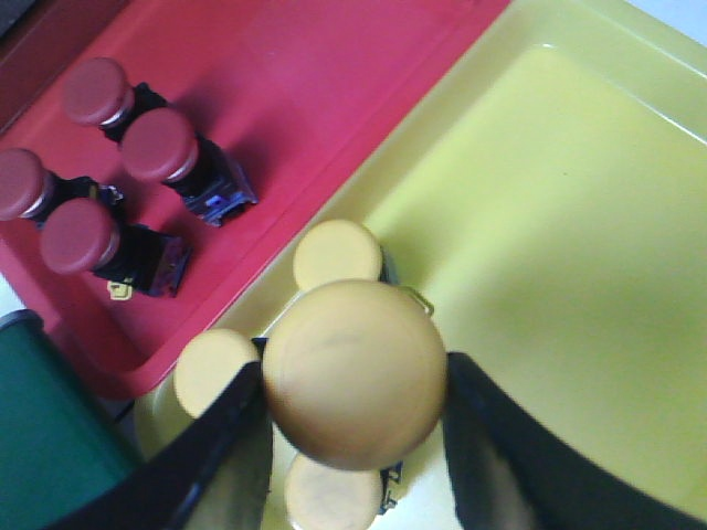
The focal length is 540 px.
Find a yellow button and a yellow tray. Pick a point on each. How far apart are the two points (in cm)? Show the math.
Yellow button: pixel (355, 361), depth: about 10.5 cm
Yellow tray: pixel (536, 198), depth: about 29.0 cm
Difference in the image plane: about 11.0 cm
Depth difference = 29.0 - 10.5 = 18.5 cm
Distance = sqrt(difference in the image plane^2 + depth difference^2) = sqrt(11.0^2 + 18.5^2) = 21.5 cm
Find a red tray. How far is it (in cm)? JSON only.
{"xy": [298, 85], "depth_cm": 34.3}
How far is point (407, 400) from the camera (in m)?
0.10
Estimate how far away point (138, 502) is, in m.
0.07
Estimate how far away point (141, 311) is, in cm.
33.0
